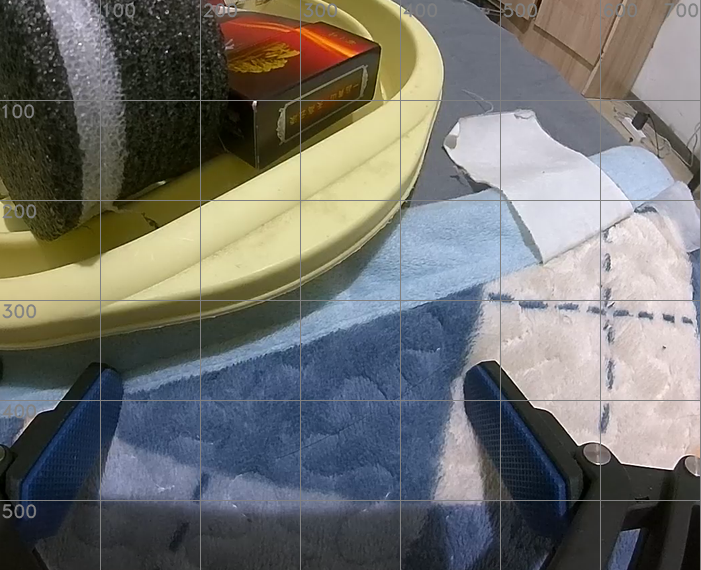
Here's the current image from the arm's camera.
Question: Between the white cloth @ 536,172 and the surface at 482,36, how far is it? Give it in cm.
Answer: 18.8 centimetres

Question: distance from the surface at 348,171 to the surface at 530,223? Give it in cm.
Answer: 8.1 centimetres

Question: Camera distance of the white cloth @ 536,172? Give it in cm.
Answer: 16.7 centimetres

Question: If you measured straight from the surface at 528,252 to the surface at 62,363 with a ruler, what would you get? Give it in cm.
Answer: 15.4 centimetres

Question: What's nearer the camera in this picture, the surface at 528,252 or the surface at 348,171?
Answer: The surface at 348,171

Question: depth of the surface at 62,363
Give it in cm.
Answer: 9.7 centimetres

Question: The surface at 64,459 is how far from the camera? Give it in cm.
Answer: 6.7 centimetres

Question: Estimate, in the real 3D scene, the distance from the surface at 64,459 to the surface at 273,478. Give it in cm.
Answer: 4.9 centimetres

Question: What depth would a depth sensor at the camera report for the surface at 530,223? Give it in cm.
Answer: 15.0 centimetres

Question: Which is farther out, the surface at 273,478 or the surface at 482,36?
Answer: The surface at 482,36

